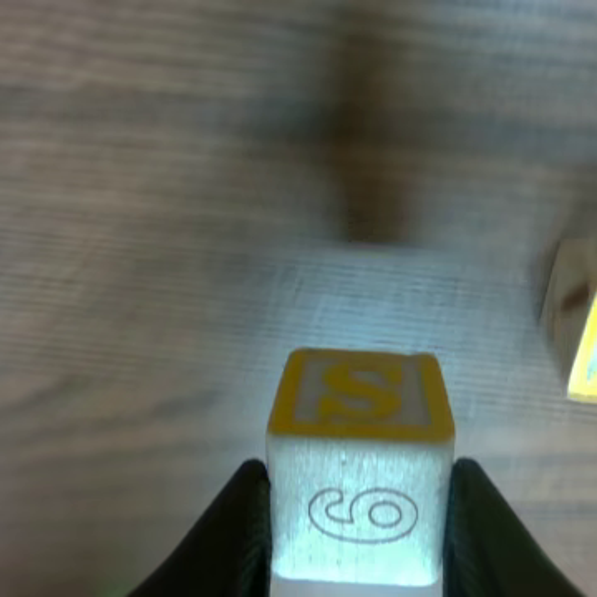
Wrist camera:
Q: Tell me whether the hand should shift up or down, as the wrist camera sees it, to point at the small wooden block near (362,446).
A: up
